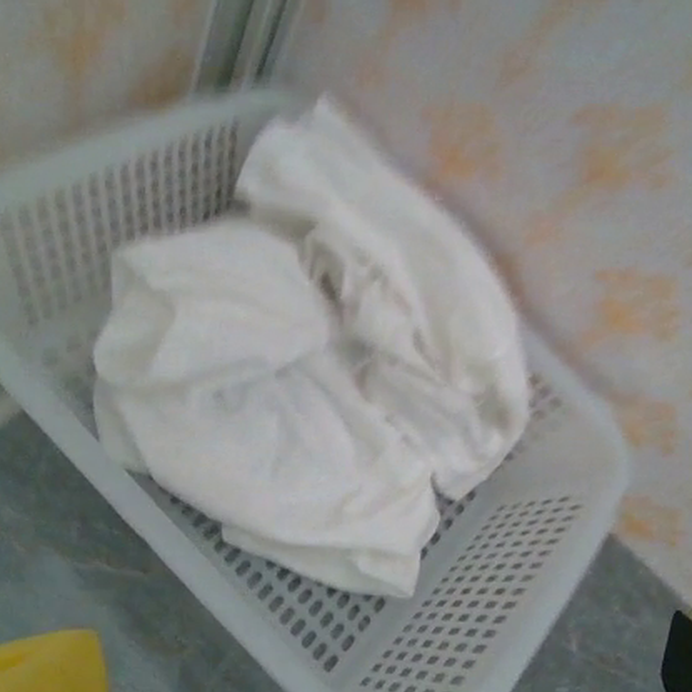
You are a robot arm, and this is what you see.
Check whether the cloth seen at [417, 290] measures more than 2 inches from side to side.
yes
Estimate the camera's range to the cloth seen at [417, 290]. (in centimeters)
About 40.5 centimeters.
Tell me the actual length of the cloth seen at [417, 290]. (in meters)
Estimated 0.258 meters.
